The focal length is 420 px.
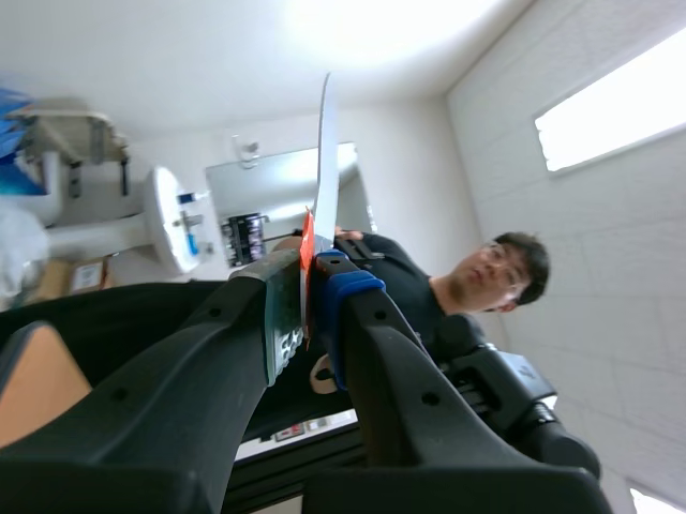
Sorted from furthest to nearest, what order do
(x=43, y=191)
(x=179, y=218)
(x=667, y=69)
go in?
(x=179, y=218), (x=43, y=191), (x=667, y=69)

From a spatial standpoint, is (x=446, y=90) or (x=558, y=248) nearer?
(x=558, y=248)

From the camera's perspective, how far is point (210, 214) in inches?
102.56

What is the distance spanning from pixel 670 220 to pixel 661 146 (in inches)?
10.40

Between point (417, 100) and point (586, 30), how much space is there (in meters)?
1.23

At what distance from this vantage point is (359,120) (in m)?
2.69

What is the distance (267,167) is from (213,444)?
2.77 m

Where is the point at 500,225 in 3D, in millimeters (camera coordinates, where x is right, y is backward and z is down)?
(913, -2549, -176)

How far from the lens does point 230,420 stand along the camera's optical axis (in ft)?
0.27

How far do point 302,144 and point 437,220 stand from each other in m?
1.02

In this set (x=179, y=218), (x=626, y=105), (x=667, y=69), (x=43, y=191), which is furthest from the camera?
(x=179, y=218)

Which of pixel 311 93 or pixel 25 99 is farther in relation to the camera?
pixel 311 93

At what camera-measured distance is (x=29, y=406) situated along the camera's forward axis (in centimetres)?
50.6

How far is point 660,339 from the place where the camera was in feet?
5.41

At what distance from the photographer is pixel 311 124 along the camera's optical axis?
2645 millimetres

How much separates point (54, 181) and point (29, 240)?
0.40m

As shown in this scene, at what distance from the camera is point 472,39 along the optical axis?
6.647 feet

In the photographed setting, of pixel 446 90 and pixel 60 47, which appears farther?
pixel 446 90

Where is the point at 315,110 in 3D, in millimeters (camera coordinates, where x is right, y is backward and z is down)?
(-209, -2552, -874)

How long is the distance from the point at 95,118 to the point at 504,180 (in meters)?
2.10

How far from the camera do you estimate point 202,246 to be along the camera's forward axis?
2612 mm

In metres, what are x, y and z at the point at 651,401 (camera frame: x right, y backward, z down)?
(1.292, -1.774, 0.631)

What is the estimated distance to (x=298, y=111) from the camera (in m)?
2.53
